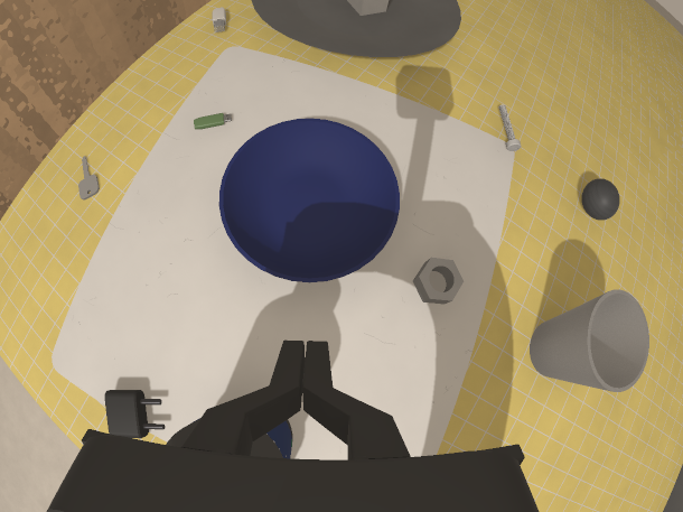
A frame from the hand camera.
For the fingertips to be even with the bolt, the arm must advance 8.6in.
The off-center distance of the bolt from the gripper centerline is 7.3in right.
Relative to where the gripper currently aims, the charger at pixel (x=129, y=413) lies 5.4in left and 4.0in down.
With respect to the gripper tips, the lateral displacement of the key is 8.6in left.
